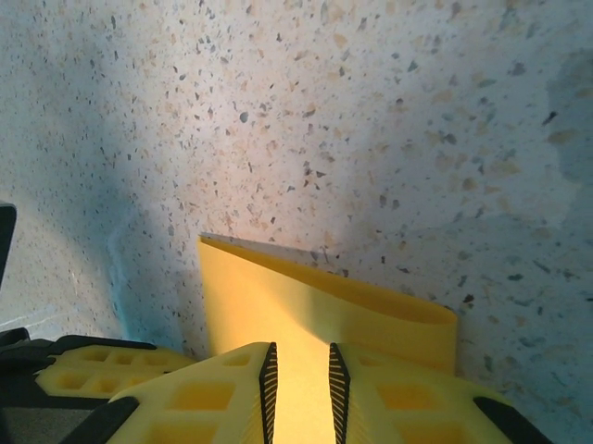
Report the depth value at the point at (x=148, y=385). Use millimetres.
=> 67 millimetres.
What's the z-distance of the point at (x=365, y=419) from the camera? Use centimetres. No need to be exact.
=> 6 centimetres.
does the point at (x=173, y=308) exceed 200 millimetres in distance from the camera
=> No.
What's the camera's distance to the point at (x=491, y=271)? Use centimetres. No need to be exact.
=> 7 centimetres.
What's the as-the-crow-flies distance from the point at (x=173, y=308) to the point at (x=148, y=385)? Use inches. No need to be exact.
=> 4 inches.
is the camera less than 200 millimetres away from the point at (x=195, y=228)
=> Yes.
